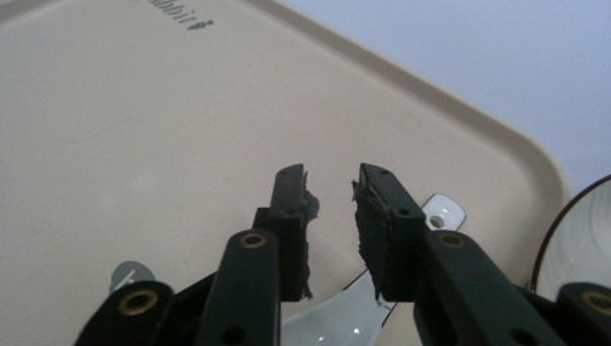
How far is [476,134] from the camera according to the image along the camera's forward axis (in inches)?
6.80

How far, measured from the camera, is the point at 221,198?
0.158 metres

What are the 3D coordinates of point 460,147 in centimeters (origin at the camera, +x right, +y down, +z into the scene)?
(8.5, -1.4, 17.0)

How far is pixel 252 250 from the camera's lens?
0.221ft

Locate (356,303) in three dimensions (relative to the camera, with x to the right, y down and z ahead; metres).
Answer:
(0.021, 0.053, 0.126)

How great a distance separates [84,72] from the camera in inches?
8.37

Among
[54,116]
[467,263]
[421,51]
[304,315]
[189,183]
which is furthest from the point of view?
[421,51]

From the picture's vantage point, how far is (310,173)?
0.165 m

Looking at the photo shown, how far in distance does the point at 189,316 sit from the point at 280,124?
134mm

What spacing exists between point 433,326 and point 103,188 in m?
0.167

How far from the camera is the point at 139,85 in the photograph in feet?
0.670

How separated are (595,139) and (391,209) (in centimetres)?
17.6

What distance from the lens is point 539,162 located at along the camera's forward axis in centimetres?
15.6

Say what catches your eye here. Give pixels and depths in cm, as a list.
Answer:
- spoon (440,212): 15.0 cm

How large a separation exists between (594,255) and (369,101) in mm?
127

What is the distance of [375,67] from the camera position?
0.654 feet

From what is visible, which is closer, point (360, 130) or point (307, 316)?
point (307, 316)

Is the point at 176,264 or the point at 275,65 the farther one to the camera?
the point at 275,65
